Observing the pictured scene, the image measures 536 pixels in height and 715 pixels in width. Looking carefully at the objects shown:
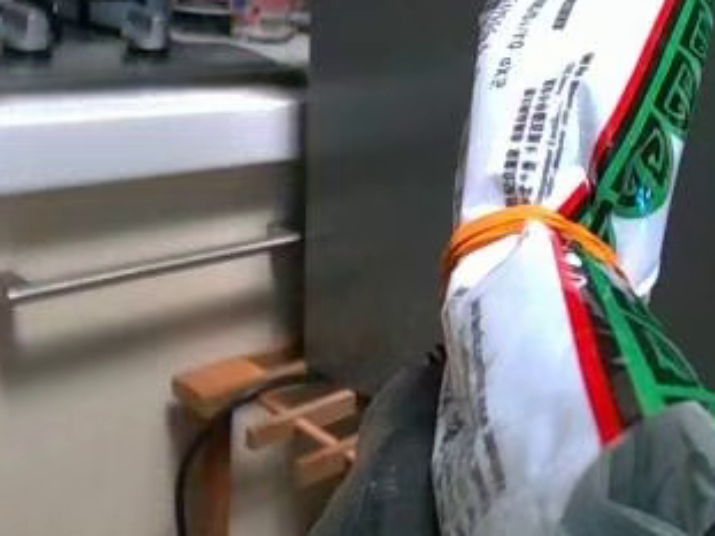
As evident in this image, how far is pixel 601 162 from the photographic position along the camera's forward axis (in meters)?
0.096

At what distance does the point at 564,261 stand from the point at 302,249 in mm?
562

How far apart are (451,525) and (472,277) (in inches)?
0.97

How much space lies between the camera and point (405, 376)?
8.9cm

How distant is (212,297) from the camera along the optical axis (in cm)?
60.0

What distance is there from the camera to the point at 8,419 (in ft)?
1.742

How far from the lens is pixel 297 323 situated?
65.4 cm

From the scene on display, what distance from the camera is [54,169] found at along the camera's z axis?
0.497m

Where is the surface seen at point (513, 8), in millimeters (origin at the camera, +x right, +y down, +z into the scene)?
(19, -31, 114)

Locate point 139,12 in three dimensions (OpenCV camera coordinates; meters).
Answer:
(-0.133, -0.157, 0.603)

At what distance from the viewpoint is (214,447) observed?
0.594 meters

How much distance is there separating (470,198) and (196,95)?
0.508 metres

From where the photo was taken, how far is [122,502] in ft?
1.963

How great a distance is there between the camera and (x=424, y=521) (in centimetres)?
6.5

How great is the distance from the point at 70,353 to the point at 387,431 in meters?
0.497

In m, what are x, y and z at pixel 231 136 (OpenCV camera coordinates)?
(-0.073, -0.076, 0.564)

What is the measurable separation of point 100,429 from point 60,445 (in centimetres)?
2.4

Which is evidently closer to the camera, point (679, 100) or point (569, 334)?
point (569, 334)
